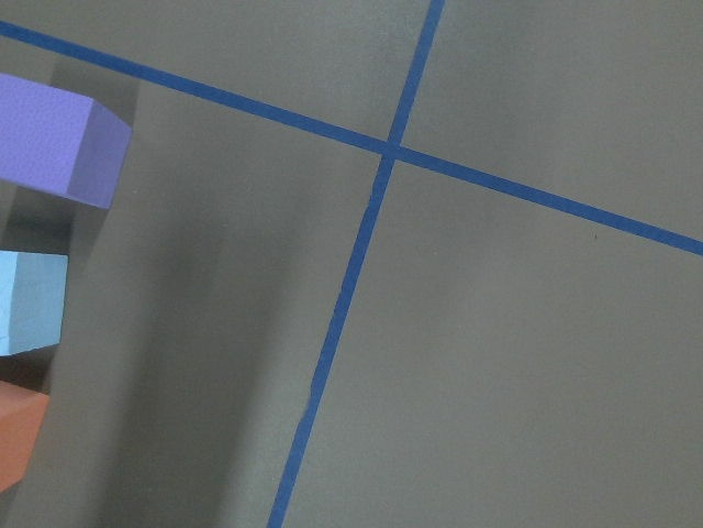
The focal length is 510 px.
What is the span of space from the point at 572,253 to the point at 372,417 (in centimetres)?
19.0

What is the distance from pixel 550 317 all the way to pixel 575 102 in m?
0.161

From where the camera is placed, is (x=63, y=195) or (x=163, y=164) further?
(x=163, y=164)

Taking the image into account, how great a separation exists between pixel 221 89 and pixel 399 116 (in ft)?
0.430

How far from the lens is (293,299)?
36.5 centimetres

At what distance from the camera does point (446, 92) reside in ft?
1.230

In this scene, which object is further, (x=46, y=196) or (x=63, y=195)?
(x=46, y=196)

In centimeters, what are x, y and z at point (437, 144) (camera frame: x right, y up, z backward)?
(6.3, 8.7, -37.3)

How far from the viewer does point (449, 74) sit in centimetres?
37.5

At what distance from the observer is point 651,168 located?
380 millimetres

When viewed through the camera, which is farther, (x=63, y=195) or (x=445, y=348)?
(x=445, y=348)

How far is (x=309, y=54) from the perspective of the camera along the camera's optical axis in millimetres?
371

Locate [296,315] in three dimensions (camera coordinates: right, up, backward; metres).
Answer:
(-0.040, -0.038, -0.365)

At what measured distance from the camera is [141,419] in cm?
35.8

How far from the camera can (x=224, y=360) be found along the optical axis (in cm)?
36.2

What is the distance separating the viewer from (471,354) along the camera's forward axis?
0.370 m

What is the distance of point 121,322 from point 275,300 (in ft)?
0.360

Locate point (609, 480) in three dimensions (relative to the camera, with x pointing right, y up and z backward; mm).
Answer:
(189, -160, -371)

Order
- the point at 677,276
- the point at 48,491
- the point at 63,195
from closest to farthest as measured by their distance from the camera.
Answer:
the point at 63,195 < the point at 48,491 < the point at 677,276

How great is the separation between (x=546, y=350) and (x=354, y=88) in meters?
0.238

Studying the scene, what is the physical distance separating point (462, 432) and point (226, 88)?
30.3cm

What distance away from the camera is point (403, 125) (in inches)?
14.67

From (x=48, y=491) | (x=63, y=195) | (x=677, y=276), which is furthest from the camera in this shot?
(x=677, y=276)
